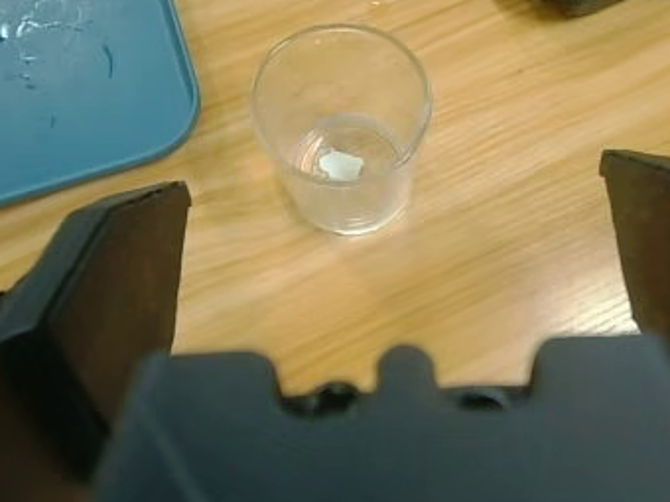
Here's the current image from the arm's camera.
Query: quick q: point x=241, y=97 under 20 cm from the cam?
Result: no
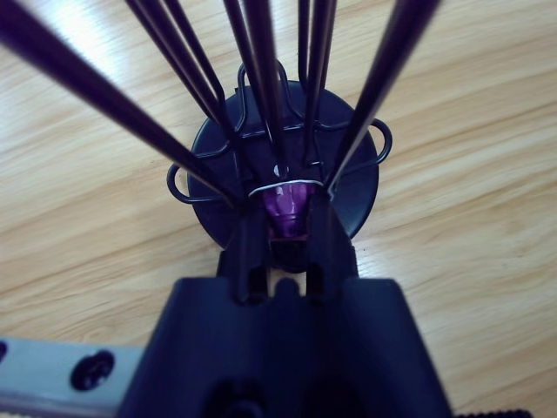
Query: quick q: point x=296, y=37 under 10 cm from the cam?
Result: no
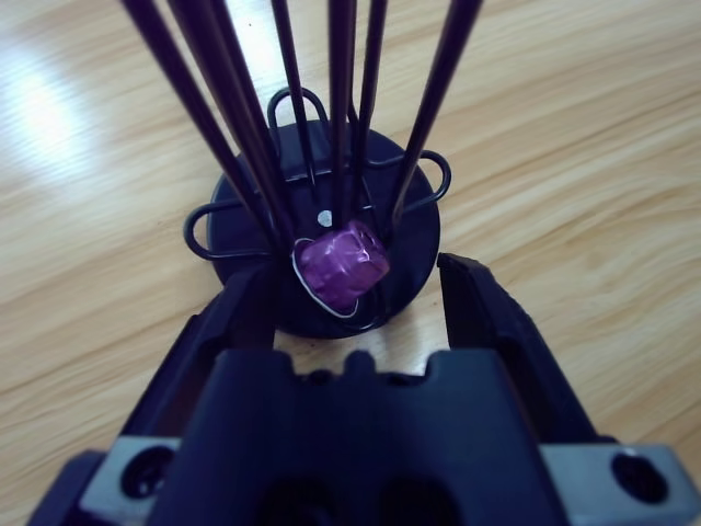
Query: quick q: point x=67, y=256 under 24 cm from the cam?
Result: yes
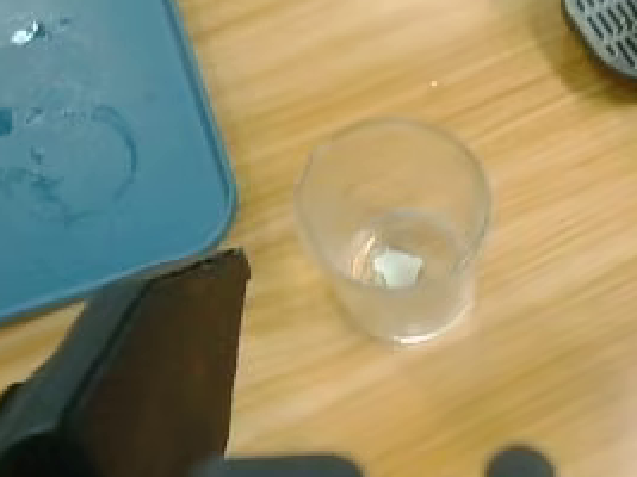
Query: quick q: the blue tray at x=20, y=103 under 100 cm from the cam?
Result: yes
